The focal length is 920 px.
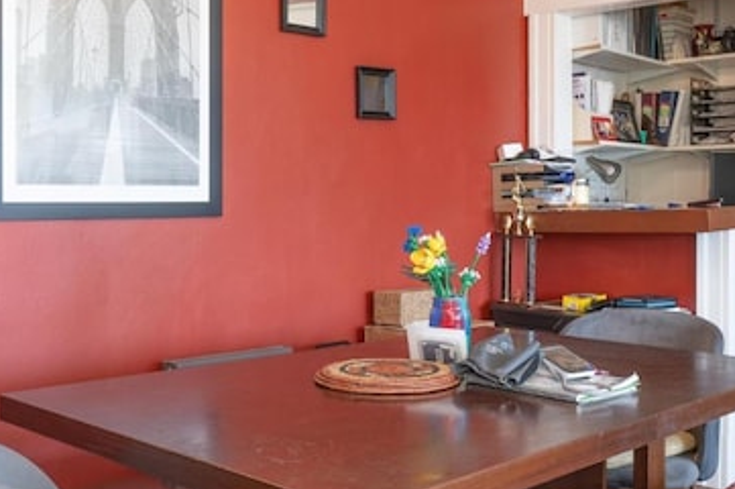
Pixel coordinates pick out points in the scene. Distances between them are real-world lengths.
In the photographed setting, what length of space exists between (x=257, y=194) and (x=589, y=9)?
185 centimetres

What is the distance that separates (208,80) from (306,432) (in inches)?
68.6

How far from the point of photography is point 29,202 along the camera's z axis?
2611 millimetres

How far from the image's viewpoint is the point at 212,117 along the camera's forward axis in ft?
9.82

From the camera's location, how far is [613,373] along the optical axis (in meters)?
1.94

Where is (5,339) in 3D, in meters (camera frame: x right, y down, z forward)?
(-0.99, 0.26, 2.60)

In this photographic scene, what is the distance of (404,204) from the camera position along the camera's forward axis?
12.0ft

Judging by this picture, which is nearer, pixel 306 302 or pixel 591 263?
pixel 306 302

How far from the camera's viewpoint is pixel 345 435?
1.49 m

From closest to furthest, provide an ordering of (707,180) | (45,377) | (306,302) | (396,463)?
(396,463), (45,377), (306,302), (707,180)

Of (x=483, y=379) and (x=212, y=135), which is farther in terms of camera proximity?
(x=212, y=135)

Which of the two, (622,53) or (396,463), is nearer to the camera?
(396,463)

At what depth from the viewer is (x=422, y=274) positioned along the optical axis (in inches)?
79.3

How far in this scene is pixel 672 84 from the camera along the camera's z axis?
5232 mm

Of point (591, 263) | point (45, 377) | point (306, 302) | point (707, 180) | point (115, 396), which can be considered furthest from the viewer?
point (707, 180)

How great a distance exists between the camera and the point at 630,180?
5.42 metres

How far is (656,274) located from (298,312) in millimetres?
1521

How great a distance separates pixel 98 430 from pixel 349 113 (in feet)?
6.82

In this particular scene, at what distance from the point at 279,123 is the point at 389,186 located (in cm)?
59

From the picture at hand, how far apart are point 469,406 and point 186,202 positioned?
1532mm

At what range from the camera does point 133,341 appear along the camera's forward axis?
2.85 m

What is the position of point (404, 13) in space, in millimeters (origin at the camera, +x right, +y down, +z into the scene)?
(147, -925, 3650)

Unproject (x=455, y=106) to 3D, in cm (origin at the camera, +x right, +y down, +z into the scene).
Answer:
(37, -58, 388)
